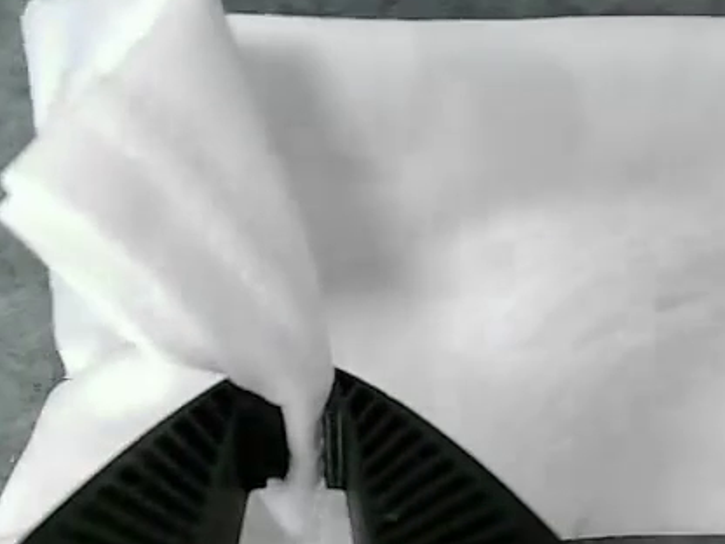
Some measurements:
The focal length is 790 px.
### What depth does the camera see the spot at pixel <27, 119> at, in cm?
16.1 centimetres

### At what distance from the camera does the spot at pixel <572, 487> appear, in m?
0.192 metres

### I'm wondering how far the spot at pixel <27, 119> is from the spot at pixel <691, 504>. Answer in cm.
17.6 centimetres

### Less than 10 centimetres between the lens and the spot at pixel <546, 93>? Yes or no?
No

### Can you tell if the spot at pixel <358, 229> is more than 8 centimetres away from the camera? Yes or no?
Yes

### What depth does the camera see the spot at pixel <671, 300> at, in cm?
17.7 centimetres

